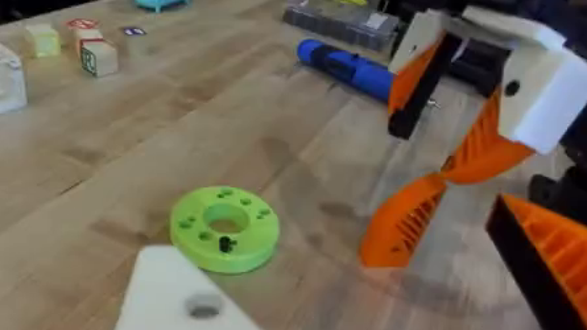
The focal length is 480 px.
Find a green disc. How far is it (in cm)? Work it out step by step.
Pixel: (223, 221)
Endpoints: (170, 230), (278, 230)
Size in the image = 278 − 170 = 108 px
True size ≈ 8.6 cm
Depth = focal length × true size / size in the image = 480 × 8.6 / 108 = 38.2 cm
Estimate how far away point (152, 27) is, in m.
0.74
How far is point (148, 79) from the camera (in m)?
0.60
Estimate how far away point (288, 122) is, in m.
0.58
